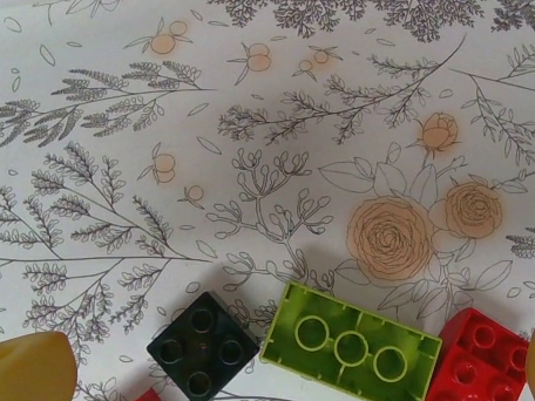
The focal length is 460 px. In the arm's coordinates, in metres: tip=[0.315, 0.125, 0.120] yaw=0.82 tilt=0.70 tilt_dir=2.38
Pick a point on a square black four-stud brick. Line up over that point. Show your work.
Square black four-stud brick: at (203, 348)
Going straight down, the gripper lands at: (299, 329)
Offset right in the picture ≈ -0.036 m
Offset up in the picture ≈ -0.007 m
Picture right, in the arm's axes = (cos(yaw), sin(yaw)) = (cos(0.82), sin(0.82)) = (0.682, 0.731)
Picture up, in the arm's axes = (-sin(yaw), cos(yaw)) = (-0.731, 0.682)
Move = offset right * picture right + offset up * picture up = -0.036 * (0.682, 0.731) + (-0.007) * (-0.731, 0.682) = (-0.019, -0.031) m
New position = tip + move = (0.315, 0.125) + (-0.019, -0.031) = (0.296, 0.094) m
Length of the move = sqrt((-0.019)^2 + (-0.031)^2) = 0.036 m
Lined up before the move (within 0.02 m)? 0.036 >= 0.02, so no
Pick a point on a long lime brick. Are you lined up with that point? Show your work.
Long lime brick: at (361, 354)
Going straight down, the gripper lands at: (299, 329)
Offset right in the picture ≈ 0.024 m
Offset up in the picture ≈ -0.010 m
Picture right, in the arm's axes = (cos(yaw), sin(yaw)) = (cos(0.82), sin(0.82)) = (0.682, 0.731)
Picture up, in the arm's axes = (-sin(yaw), cos(yaw)) = (-0.731, 0.682)
Move = offset right * picture right + offset up * picture up = 0.024 * (0.682, 0.731) + (-0.010) * (-0.731, 0.682) = (0.024, 0.011) m
New position = tip + move = (0.315, 0.125) + (0.024, 0.011) = (0.339, 0.136) m
Length of the move = sqrt(0.024^2 + 0.011^2) = 0.026 m
Lined up (within 0.02 m)? 0.026 >= 0.02, so no
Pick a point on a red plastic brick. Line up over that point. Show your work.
Red plastic brick: at (476, 385)
Going straight down, the gripper lands at: (299, 329)
Offset right in the picture ≈ 0.068 m
Offset up in the picture ≈ -0.023 m
Picture right, in the arm's axes = (cos(yaw), sin(yaw)) = (cos(0.82), sin(0.82)) = (0.682, 0.731)
Picture up, in the arm's axes = (-sin(yaw), cos(yaw)) = (-0.731, 0.682)
Move = offset right * picture right + offset up * picture up = 0.068 * (0.682, 0.731) + (-0.023) * (-0.731, 0.682) = (0.063, 0.034) m
New position = tip + move = (0.315, 0.125) + (0.063, 0.034) = (0.378, 0.159) m
Length of the move = sqrt(0.063^2 + 0.034^2) = 0.072 m
Lined up before the move (within 0.02 m)? 0.072 >= 0.02, so no
